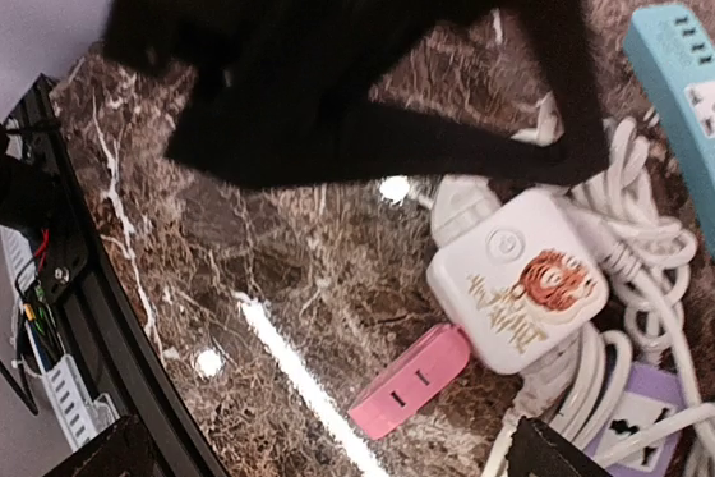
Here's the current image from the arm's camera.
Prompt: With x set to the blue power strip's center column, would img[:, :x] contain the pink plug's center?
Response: yes

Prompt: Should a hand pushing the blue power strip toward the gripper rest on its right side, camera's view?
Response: yes

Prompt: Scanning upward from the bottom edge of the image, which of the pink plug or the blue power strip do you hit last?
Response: the blue power strip

